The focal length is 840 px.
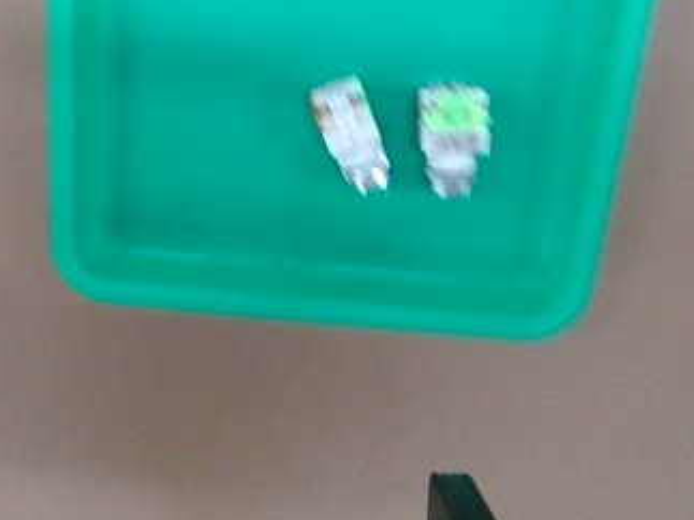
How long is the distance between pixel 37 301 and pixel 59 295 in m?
0.02

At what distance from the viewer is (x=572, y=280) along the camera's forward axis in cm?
53.1

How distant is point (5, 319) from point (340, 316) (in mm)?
232

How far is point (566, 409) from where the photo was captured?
23.96 inches

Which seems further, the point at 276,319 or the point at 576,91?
the point at 276,319

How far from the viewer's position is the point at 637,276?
22.27 inches

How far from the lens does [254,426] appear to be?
1.991 feet

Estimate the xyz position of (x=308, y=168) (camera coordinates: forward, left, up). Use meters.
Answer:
(0.522, 0.025, 0.057)

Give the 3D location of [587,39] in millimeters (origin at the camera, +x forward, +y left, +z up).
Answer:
(492, -138, 128)

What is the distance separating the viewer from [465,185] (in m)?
0.51

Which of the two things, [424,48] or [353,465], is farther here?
[353,465]

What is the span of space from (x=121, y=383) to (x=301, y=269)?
0.519 ft

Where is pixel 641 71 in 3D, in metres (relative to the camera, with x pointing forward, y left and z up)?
(0.507, -0.172, 0.112)

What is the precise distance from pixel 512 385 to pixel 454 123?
0.21m

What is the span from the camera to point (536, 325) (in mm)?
544

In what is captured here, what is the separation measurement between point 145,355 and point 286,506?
16.1 cm

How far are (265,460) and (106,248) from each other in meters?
0.20

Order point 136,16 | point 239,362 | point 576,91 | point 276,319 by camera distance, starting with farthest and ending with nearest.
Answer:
point 239,362 > point 276,319 > point 576,91 > point 136,16

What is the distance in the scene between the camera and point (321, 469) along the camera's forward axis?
62.4 cm

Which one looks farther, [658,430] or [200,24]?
[658,430]

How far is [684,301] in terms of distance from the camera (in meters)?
0.57

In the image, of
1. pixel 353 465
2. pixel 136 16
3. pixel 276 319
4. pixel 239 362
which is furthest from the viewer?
pixel 353 465

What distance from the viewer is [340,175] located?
0.53 meters
